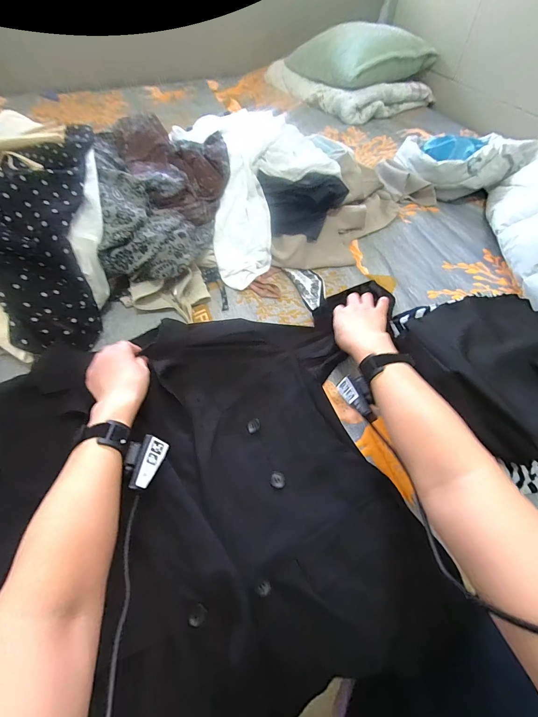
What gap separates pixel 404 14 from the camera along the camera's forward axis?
129.1 cm

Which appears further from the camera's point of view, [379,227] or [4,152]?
[379,227]

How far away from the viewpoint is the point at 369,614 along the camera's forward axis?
37.6 centimetres

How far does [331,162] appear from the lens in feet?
2.35

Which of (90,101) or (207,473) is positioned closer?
(207,473)

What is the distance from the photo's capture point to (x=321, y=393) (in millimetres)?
514

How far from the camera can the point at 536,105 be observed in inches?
40.42

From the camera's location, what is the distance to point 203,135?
0.78 meters

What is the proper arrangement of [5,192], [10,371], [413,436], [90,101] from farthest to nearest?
[90,101] → [10,371] → [5,192] → [413,436]

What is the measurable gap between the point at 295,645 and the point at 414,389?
322 mm

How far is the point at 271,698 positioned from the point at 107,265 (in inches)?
25.76

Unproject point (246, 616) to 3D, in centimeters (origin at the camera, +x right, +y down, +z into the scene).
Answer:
(-2.5, 28.5, 35.5)

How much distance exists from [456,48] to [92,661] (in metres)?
1.87

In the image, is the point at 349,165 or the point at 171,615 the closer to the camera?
the point at 171,615

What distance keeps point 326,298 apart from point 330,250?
0.455 feet

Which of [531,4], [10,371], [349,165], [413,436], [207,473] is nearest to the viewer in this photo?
[413,436]

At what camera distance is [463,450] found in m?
0.30

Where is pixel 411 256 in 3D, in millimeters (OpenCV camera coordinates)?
(336, -242, 758)

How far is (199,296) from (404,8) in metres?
1.58

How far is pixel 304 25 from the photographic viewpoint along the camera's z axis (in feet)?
5.42

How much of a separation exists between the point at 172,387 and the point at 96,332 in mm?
209

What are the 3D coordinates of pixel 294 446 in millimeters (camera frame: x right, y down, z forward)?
(38, 130, 474)

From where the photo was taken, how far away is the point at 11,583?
0.22m
